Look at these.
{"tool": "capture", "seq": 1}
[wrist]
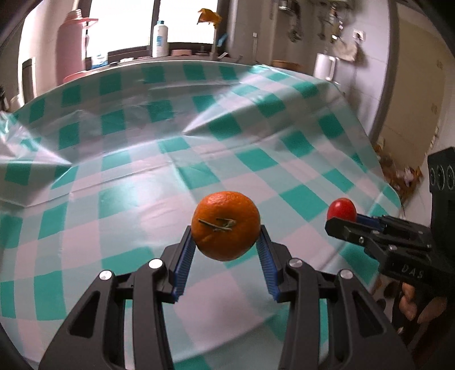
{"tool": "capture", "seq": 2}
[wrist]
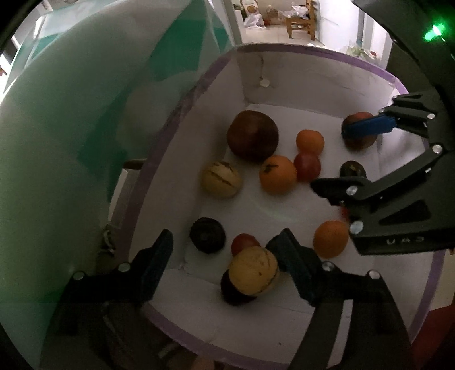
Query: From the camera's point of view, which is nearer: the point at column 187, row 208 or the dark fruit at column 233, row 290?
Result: The dark fruit at column 233, row 290
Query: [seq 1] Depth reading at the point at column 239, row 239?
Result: 0.094 meters
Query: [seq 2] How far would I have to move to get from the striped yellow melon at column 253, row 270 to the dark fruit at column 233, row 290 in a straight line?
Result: 0.041 meters
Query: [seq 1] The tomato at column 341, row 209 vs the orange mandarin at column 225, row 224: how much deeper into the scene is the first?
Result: 0.041 meters
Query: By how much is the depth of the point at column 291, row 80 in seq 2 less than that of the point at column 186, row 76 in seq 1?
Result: 0.165 meters
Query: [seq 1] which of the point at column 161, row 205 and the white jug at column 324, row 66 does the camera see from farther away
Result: The white jug at column 324, row 66
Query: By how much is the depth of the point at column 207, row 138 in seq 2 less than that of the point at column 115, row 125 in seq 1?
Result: 0.101 meters
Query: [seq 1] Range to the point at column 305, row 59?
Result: 1.012 meters
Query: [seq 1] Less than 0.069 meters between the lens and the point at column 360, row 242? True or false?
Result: False
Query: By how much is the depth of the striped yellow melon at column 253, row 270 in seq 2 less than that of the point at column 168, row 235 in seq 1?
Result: 0.034 meters
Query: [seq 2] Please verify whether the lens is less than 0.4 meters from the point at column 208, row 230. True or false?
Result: True
